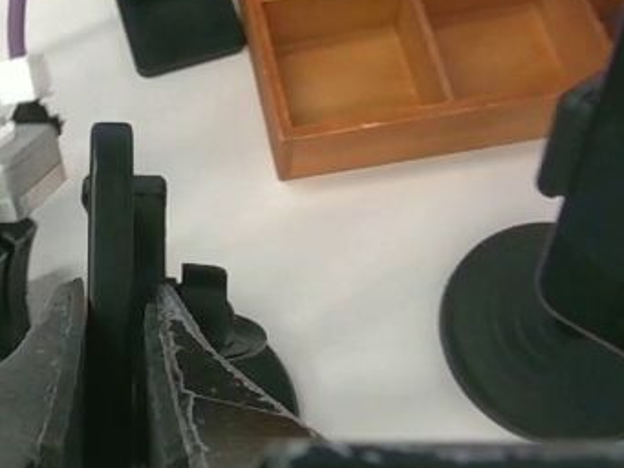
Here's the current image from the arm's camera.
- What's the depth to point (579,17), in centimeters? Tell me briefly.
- Along the camera's viewing axis, point (579,17) is 45.6 cm out.
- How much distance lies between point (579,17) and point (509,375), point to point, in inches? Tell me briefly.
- As the crow flies, point (579,17) to point (509,375) is 7.6 in.
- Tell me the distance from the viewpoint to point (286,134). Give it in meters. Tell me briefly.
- From the lens, point (286,134) is about 0.410 m away.
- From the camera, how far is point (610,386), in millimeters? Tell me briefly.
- Point (610,386) lies at roughly 407 mm from the camera.
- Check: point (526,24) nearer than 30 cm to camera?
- no
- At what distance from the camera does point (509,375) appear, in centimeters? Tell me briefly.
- Point (509,375) lies at roughly 40.7 cm from the camera.
